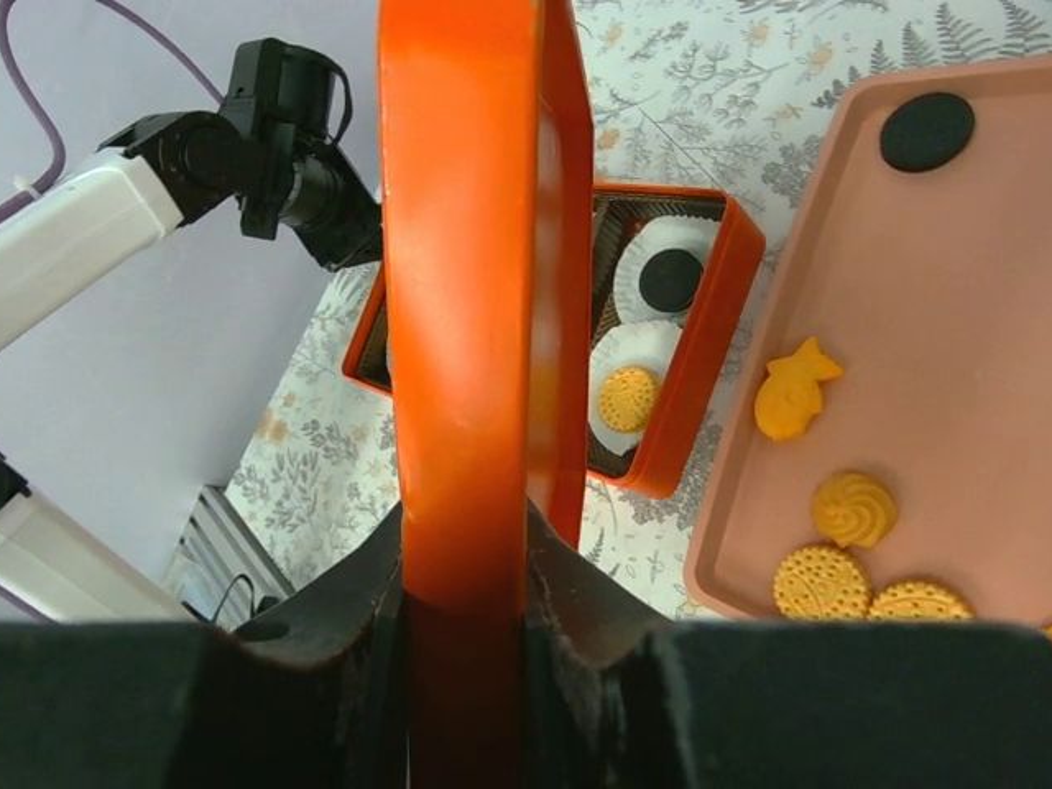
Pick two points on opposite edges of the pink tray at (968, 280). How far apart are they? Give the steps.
Actual size ≈ 28.3 cm
Edges: (922, 73), (922, 574)
Apparent size = 574 - 73 = 501 px
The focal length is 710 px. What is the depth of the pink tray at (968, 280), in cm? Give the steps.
Distance = focal length · actual size / apparent size = 710 · 28.3 / 501 = 40.1 cm
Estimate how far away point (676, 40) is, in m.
0.57
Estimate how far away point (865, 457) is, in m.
0.39
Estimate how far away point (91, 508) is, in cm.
79.0
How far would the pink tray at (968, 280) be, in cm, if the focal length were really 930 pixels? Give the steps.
Distance = focal length · actual size / apparent size = 930 · 28.3 / 501 = 52.5 cm
